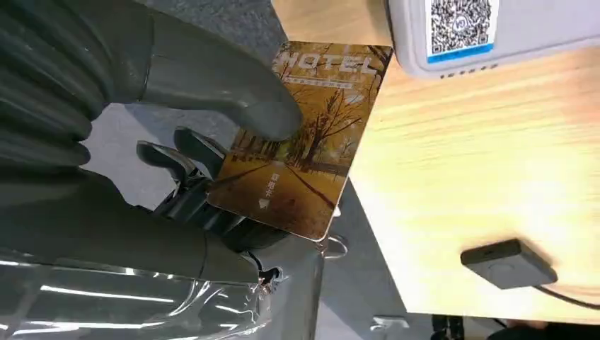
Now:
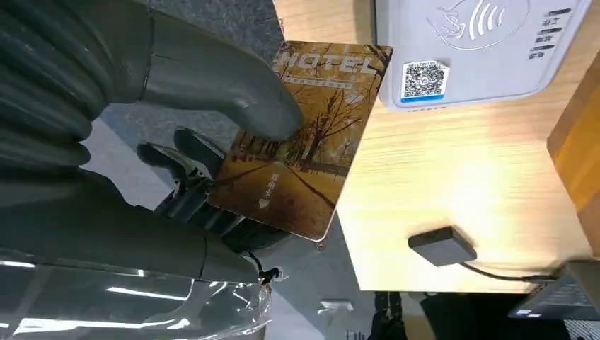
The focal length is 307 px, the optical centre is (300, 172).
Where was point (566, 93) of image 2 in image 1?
out of view
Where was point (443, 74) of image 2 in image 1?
[490, 9]
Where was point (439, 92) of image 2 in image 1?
[485, 40]
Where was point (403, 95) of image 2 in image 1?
[430, 52]
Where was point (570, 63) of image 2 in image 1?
out of view
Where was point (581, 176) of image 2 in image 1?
out of view
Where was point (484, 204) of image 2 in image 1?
[564, 209]
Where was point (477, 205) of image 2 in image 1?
[553, 211]
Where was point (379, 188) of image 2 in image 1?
[418, 191]
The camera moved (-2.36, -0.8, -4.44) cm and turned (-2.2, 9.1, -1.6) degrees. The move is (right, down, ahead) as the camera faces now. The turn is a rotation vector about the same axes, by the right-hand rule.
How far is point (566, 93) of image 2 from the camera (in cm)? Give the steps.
Match in image 1: out of view, so can't triangulate
Depth by eye ~ 18.8 cm
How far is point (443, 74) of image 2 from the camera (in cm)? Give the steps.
Match in image 1: (490, 9)
Lens distortion: small
With the camera's turn undone = (490, 9) rotated by (2.2, -9.1, 1.6) degrees = (435, 12)
Disparity in y = 12 - 74 = -62 px
Pixels from centre = 12 - 172 = -160 px
Depth = (focal length * move down - pixels from centre * move ahead) / disparity = (307 * (-0.8) - (-160) * (-4.44)) / (-62) = (-245.6 - 710.4) / (-62) = -956 / (-62) = 15.4 cm
